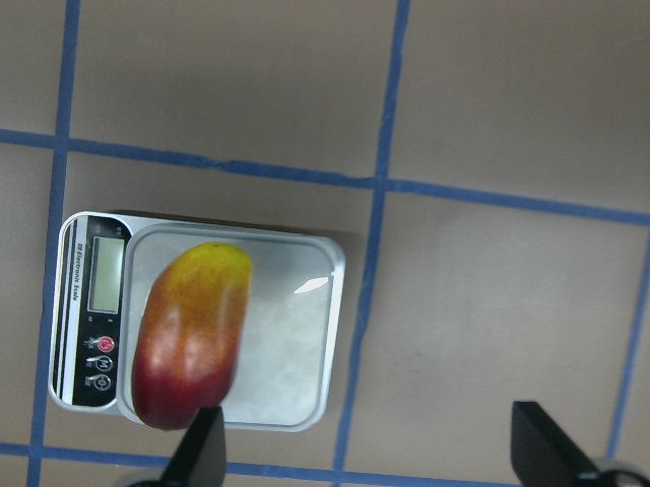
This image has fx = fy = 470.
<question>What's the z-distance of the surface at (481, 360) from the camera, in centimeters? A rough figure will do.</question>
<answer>40</answer>
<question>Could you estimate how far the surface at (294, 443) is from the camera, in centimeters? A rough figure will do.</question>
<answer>39</answer>
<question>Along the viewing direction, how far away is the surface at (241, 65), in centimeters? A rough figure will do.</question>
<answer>36</answer>
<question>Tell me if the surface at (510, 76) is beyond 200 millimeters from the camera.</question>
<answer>yes</answer>
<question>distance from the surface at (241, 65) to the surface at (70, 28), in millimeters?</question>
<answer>127</answer>
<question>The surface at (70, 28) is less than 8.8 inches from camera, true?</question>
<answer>no</answer>
